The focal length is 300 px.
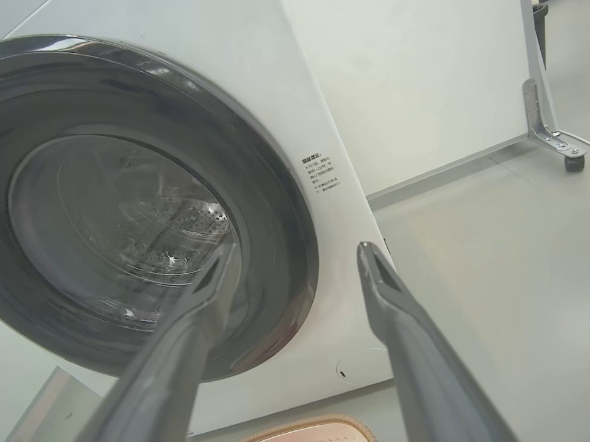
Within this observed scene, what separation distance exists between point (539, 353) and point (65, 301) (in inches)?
31.07

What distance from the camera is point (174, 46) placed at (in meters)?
0.307

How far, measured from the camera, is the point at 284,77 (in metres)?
0.319

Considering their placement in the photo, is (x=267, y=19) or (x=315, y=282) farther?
(x=315, y=282)

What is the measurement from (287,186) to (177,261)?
25.0cm

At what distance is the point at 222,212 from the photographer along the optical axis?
437 millimetres

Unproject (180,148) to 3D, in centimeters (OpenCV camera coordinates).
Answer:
(-12.3, -7.8, 33.8)

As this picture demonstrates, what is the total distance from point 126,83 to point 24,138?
0.144 metres

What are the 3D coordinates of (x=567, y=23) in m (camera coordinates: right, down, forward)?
(1.711, -1.249, 1.829)

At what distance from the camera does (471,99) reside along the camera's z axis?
915 mm

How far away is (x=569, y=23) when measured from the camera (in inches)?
72.08

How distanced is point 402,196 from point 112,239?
3.205 ft

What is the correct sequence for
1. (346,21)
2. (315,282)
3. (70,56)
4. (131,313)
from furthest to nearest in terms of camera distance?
(346,21), (131,313), (315,282), (70,56)

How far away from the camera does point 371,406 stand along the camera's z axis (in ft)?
1.805

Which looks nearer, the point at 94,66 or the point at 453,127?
the point at 94,66

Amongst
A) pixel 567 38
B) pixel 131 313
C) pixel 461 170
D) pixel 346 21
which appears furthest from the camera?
pixel 567 38

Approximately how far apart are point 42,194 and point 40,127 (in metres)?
0.108

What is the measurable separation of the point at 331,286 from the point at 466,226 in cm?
62.7

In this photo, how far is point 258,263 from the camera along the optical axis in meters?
0.396

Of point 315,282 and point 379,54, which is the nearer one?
point 315,282

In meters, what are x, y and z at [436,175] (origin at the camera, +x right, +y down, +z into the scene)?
(0.513, -0.166, 1.090)

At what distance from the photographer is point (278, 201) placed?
34.6 cm

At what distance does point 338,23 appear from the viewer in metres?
0.851
